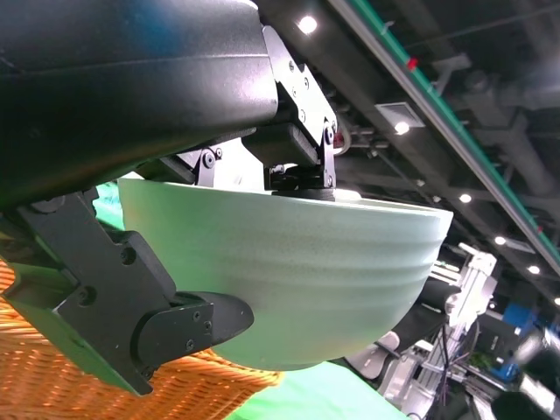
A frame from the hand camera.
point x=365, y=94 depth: 3.9 m.
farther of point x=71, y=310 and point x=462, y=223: Point x=462, y=223.
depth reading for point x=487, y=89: 3.2 m.
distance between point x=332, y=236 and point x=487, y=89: 3.8 m.
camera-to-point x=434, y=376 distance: 2.4 m.
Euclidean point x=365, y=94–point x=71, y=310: 4.2 m.
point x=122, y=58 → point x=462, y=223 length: 6.1 m.
